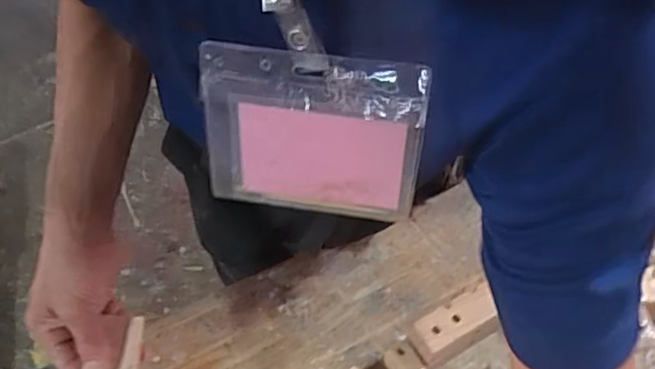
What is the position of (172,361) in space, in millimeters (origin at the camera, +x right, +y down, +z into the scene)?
(-178, 204, 677)

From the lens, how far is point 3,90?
6.177 feet

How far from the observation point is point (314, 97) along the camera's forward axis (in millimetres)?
264

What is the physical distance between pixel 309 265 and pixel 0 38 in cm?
185.4

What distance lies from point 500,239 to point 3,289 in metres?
1.455

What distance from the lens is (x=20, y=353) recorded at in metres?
1.321

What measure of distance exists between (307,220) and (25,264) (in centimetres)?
111.9

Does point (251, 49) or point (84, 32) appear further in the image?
point (84, 32)

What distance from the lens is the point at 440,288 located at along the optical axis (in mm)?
764

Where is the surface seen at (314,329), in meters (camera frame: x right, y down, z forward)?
(-0.016, 0.174, 0.708)

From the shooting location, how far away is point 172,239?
1532 mm

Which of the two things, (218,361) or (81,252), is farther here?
(218,361)

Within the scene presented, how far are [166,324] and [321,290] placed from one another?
19.3 cm

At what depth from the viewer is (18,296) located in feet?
4.797

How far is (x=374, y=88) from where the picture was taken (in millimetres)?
254

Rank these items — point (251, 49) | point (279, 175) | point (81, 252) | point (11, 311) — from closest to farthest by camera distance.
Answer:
point (251, 49)
point (279, 175)
point (81, 252)
point (11, 311)

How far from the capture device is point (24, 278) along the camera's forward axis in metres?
1.502

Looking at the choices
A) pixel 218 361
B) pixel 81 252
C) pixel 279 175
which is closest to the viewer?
pixel 279 175

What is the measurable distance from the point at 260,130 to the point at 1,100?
1890 millimetres

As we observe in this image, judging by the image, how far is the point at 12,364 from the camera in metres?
1.331

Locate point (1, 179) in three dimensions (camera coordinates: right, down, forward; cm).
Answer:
(-87.6, -1.5, 157.9)

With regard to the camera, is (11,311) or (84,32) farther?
(11,311)

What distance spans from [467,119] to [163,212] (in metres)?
1.399
